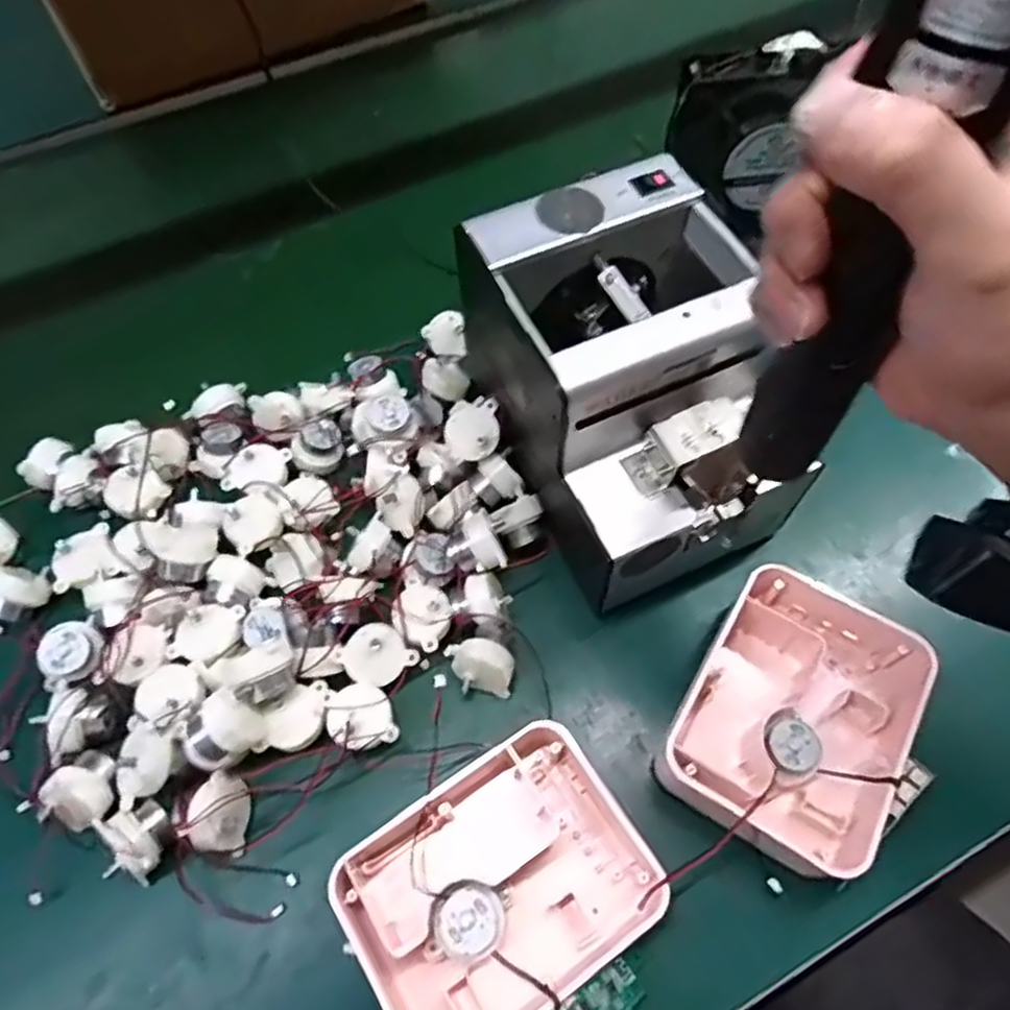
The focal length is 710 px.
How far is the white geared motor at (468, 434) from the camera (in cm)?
42.9
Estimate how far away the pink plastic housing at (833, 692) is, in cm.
36.7
